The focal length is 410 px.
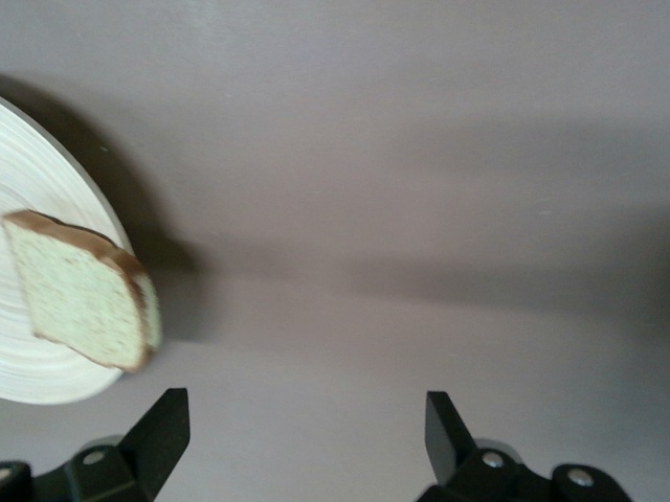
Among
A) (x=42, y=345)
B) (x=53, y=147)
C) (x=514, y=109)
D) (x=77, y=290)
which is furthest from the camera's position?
(x=42, y=345)

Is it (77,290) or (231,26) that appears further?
(77,290)

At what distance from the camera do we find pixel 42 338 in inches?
14.71

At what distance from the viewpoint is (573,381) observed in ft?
1.059

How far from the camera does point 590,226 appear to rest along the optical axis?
27.2 centimetres

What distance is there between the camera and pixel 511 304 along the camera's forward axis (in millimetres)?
305

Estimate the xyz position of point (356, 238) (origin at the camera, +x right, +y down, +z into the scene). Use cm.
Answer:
(1.4, -1.0, 30.4)

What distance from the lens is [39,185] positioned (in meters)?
0.304

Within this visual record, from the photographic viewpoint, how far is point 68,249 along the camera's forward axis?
291 millimetres

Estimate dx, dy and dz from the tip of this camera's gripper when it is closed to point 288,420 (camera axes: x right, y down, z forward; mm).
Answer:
(-37, 104, 228)

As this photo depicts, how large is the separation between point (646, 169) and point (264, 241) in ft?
0.866

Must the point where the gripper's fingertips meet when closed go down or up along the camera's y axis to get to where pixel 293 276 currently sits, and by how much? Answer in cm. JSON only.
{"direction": "up", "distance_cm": 4.1}

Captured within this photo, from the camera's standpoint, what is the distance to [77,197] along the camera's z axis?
29.1cm

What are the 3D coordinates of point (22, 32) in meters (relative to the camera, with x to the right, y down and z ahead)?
(-0.221, -0.155, 0.283)

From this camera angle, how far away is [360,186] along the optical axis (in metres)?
0.288

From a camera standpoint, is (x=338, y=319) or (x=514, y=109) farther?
(x=338, y=319)

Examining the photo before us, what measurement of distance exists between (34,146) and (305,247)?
0.202 m

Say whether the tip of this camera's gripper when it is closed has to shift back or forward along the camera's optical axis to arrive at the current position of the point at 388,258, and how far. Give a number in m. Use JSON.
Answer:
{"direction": "forward", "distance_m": 0.142}

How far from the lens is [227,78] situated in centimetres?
27.3

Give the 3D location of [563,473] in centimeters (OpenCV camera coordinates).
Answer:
(5.5, 5.4, 9.8)

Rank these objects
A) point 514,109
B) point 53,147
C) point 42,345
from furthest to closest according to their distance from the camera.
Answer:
point 42,345 > point 53,147 > point 514,109

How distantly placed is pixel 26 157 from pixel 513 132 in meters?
0.339

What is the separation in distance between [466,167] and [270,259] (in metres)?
0.162

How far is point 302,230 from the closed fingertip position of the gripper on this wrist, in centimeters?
16.5

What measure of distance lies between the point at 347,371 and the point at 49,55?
13.11 inches

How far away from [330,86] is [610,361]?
0.294m

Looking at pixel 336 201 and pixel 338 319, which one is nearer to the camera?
pixel 336 201
